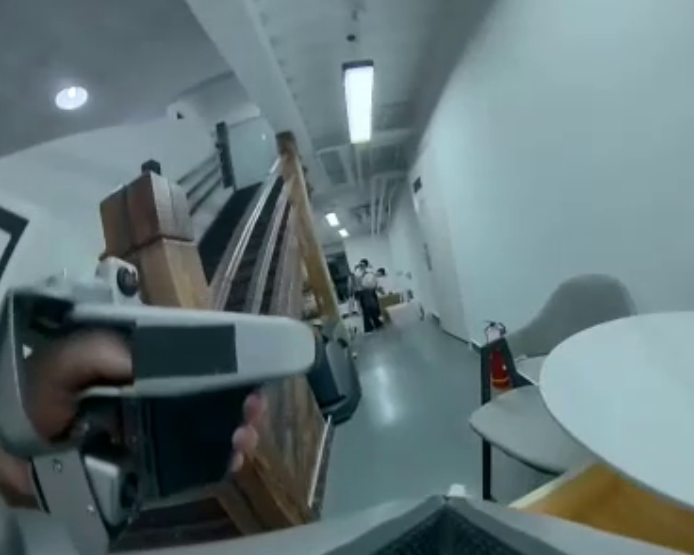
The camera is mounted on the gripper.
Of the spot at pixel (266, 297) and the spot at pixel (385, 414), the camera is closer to the spot at pixel (266, 297).
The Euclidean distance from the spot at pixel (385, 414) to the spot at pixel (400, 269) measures 310 cm.
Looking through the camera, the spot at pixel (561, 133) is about 86 cm away.
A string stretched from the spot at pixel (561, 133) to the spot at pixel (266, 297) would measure 148 cm.
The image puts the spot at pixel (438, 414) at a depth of 161 cm.
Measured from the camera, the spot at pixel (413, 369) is 252 cm away.
